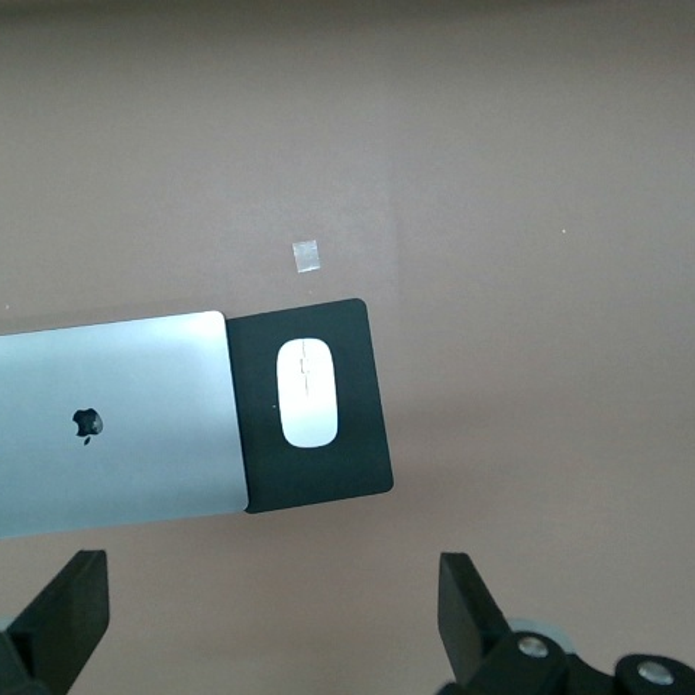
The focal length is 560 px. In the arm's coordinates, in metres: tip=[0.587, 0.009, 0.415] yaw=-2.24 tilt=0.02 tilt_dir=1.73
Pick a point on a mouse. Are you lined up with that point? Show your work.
Mouse: pixel (307, 391)
Where the gripper would land: (306, 372)
Error right in the image: about 0.002 m
Error up in the image: about -0.020 m
Image right, in the arm's axes = (cos(yaw), sin(yaw)) = (cos(-2.24), sin(-2.24)) = (-0.620, -0.784)
Image up, in the arm's axes = (-sin(yaw), cos(yaw)) = (0.784, -0.620)
Move = error right * image right + error up * image up = 0.002 * (-0.620, -0.784) + (-0.020) * (0.784, -0.620) = (-0.017, 0.011) m
Target = tip + move = (0.587, 0.009) + (-0.017, 0.011) = (0.570, 0.020) m
Distance to move = sqrt((-0.017)^2 + 0.011^2) = 0.02025 m
Lined up (within 0.02 m)? 0.02025 >= 0.02, so no
